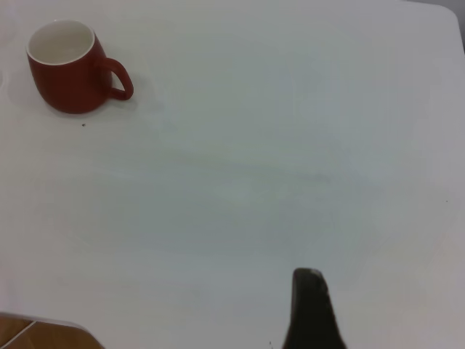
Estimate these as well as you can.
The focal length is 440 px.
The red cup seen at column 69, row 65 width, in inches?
About 4 inches.
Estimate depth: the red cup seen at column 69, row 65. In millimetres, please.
About 508 millimetres.
